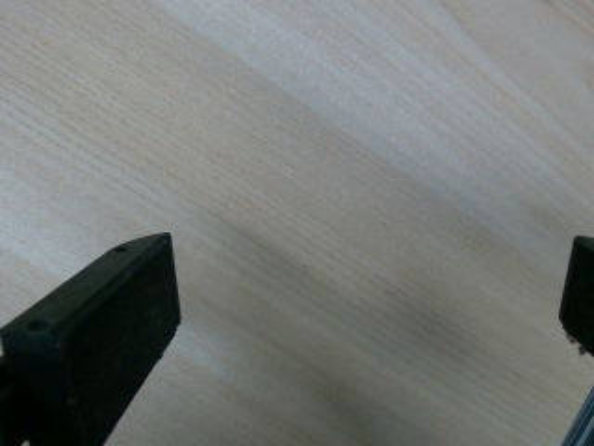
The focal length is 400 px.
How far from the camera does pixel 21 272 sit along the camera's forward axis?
120mm

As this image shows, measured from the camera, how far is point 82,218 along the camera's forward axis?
0.395ft

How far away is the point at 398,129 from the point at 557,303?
7.8 cm

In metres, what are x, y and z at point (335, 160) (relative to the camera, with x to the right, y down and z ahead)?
(0.012, -0.019, 0.123)

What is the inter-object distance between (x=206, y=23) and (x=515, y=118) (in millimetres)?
101

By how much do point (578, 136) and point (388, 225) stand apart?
72 mm

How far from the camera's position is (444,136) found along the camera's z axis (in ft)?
0.408

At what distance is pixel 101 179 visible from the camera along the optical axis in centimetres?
12.1

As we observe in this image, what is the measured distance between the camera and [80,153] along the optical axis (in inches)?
4.74

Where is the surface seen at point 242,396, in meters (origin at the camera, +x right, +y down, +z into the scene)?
(-0.016, 0.052, 0.122)

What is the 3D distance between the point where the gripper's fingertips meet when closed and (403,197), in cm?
2.4

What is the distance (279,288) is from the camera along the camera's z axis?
0.122 metres

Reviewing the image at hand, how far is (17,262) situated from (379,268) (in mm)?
104

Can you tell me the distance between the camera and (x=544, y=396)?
0.411ft

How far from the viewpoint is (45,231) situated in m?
0.120

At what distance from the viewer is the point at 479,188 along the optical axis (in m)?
0.125

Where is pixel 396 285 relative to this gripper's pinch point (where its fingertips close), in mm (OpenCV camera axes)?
(12, 13, 13)

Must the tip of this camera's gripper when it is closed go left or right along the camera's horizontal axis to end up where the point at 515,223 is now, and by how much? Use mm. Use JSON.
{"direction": "right", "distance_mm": 52}

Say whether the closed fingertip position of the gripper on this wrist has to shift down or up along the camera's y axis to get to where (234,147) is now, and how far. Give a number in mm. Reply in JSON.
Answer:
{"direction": "up", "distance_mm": 29}

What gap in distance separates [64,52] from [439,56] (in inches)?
4.38

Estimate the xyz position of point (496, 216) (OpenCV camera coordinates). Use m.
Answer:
(0.064, -0.002, 0.125)

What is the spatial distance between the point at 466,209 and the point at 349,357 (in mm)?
59
